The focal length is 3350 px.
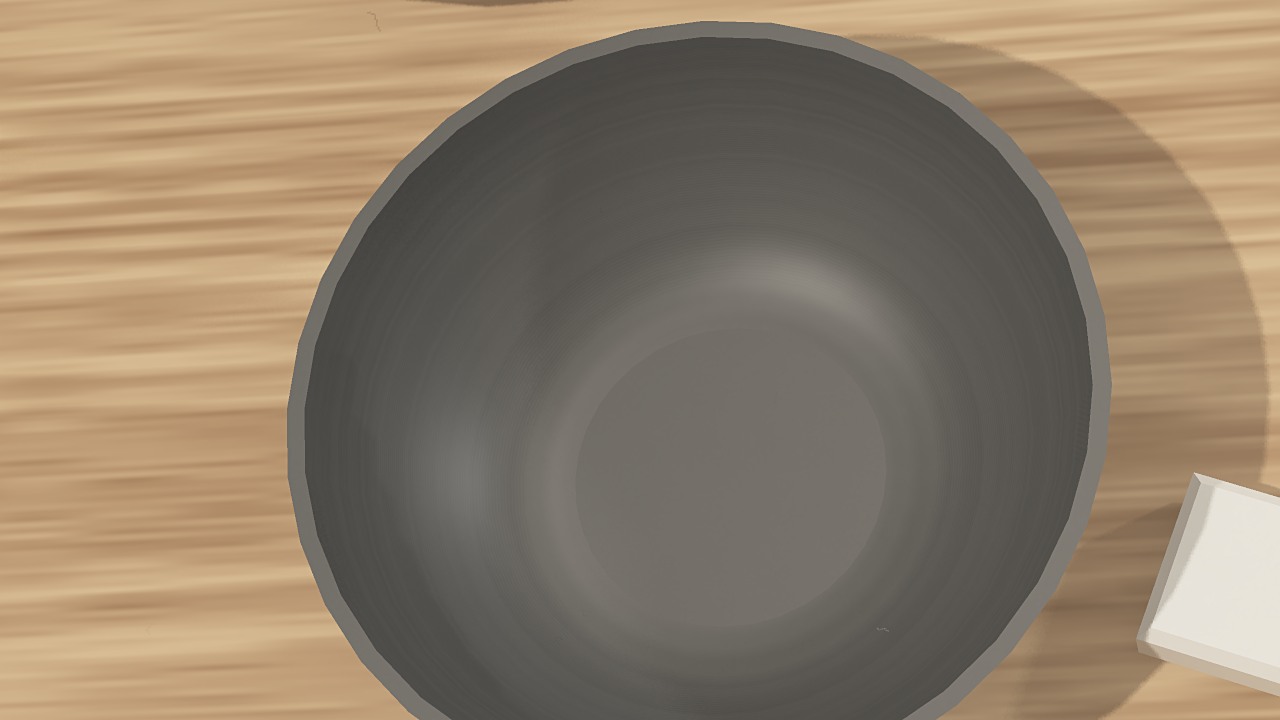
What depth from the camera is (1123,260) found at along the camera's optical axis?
580 millimetres

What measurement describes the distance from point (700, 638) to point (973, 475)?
5.4cm

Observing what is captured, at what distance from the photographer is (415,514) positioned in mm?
567

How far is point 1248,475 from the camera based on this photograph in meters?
0.561

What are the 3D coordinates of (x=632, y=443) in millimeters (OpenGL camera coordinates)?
(-1, -14, -580)

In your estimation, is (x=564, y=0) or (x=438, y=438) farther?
(x=564, y=0)

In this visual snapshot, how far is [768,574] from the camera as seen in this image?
1.861ft

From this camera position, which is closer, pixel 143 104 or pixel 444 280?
pixel 444 280

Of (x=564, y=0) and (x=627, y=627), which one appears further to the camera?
(x=564, y=0)

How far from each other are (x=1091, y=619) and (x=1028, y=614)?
0.045 metres

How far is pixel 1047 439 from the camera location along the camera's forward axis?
1.788 feet

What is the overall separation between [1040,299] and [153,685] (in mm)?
169

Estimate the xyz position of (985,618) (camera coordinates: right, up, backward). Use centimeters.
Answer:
(5.5, -4.1, -53.6)

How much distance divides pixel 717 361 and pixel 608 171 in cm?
3.8

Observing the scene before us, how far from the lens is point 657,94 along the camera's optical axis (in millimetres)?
573

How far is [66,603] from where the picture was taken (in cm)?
59.5

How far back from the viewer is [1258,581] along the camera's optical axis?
542mm
